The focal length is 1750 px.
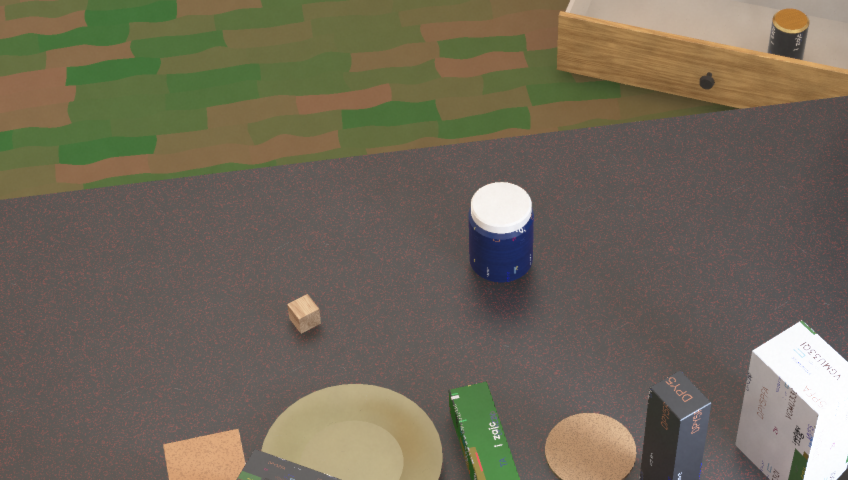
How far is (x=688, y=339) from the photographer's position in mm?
1976

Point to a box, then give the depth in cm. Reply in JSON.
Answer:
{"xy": [796, 408], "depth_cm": 173.2}

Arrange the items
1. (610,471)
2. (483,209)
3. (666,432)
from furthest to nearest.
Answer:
(483,209) → (610,471) → (666,432)

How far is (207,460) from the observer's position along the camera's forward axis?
177.1cm

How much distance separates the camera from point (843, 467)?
6.010 feet

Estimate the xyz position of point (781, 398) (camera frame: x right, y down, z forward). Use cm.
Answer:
(35.8, 15.9, 174.8)

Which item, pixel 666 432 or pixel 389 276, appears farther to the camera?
pixel 389 276

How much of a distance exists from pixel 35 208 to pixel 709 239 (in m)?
0.819

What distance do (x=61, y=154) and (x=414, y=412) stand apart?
1.475 metres

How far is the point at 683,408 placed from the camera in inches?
66.36

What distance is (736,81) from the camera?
10.297ft

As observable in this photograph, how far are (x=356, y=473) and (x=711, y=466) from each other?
37.9cm

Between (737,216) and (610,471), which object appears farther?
(737,216)

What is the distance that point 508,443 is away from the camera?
1890 millimetres

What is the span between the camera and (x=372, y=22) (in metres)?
3.393

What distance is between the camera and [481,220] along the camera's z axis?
196.9 cm

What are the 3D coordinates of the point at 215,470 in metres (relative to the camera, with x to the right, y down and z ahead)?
(-0.211, 0.233, 1.763)

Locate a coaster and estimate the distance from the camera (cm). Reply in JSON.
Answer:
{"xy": [590, 448], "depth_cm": 187.8}

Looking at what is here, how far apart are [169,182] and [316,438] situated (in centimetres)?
43.8
